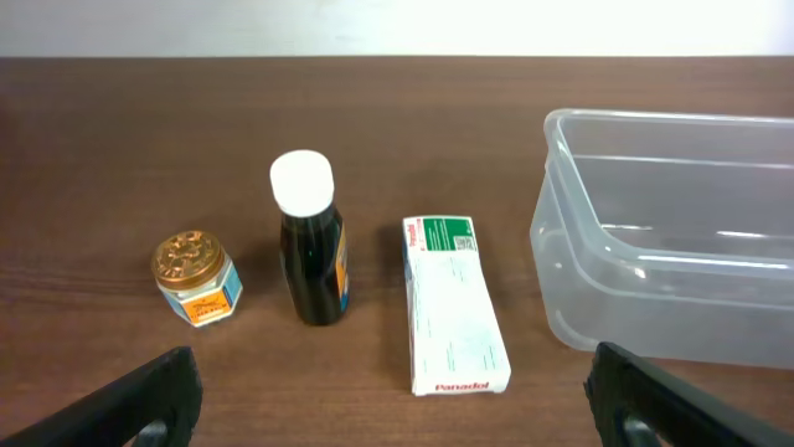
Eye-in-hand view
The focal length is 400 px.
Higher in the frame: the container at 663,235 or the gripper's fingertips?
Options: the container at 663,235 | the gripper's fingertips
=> the container at 663,235
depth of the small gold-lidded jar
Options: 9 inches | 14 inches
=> 9 inches
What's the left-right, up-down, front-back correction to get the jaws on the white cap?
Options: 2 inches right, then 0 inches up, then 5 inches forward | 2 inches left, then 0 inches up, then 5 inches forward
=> 2 inches left, then 0 inches up, then 5 inches forward
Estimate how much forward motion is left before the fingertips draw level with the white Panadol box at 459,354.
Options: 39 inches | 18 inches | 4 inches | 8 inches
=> 4 inches
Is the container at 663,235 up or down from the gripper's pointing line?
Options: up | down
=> down
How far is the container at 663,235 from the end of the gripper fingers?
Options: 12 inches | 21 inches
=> 12 inches
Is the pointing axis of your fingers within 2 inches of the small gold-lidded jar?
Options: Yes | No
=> No
